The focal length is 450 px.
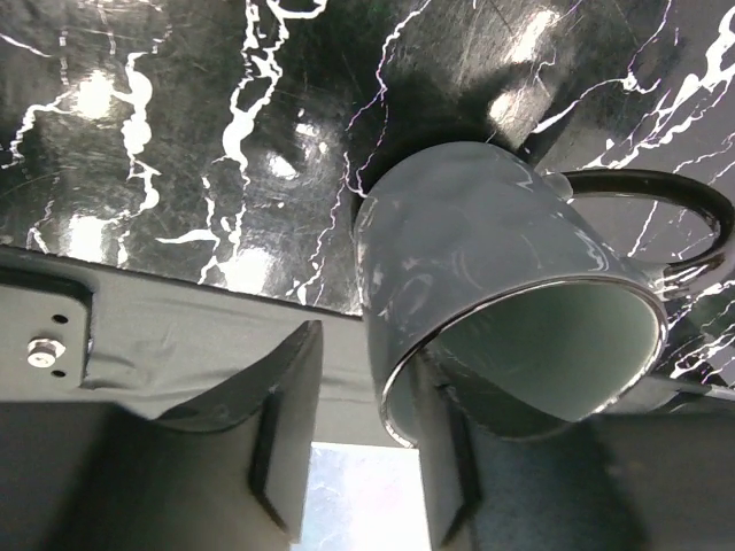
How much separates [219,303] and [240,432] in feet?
0.53

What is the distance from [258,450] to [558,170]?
0.18 m

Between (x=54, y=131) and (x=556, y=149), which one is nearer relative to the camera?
(x=54, y=131)

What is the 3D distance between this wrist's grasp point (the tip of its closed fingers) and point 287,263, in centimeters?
7.0

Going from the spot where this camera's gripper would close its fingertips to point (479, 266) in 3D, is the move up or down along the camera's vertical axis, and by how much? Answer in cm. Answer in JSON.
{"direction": "up", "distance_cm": 2.3}

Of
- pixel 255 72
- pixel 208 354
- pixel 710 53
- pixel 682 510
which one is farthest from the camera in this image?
pixel 208 354

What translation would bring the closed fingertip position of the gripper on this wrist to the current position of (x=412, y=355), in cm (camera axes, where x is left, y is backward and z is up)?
(-1.4, 3.0, -0.1)

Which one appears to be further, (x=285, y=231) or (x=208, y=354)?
(x=208, y=354)

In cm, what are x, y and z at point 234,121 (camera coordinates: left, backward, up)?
(4.7, -15.7, 5.6)

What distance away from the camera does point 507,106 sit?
16.9 centimetres

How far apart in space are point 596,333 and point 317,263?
0.12m

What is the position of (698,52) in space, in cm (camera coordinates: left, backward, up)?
(-12.4, -16.7, 8.6)

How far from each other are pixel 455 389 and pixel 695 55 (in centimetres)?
16.9

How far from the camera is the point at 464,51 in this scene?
15.3 cm

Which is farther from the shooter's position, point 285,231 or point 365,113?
point 285,231

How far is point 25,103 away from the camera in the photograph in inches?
5.59

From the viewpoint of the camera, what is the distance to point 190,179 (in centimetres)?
16.8

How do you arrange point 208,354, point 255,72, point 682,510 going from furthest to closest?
point 208,354
point 255,72
point 682,510

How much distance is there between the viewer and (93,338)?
212 mm

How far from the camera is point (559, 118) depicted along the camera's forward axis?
0.18 meters

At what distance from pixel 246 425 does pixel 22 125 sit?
5.68 inches

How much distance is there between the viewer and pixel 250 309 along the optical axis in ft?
0.71

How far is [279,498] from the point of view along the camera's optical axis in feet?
0.27

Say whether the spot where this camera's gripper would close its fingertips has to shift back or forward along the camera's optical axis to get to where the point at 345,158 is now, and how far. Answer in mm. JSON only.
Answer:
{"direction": "forward", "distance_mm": 24}

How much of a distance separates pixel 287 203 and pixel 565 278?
0.372 feet

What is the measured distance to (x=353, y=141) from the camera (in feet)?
0.56

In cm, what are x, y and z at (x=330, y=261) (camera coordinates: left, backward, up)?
(1.8, -20.7, 0.9)
